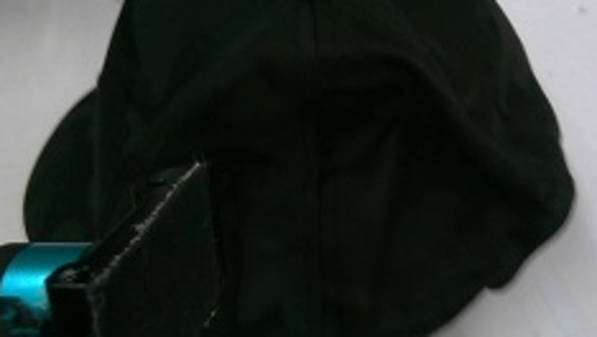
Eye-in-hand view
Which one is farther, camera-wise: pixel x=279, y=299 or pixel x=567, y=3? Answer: I'd go with pixel x=567, y=3.
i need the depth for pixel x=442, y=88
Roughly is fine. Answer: That's 0.16 metres.
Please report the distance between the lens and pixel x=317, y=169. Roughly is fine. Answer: Estimated at 0.17 metres.
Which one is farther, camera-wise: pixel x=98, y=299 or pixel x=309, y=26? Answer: Pixel x=309, y=26 lies farther out.
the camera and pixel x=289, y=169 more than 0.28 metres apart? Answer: no
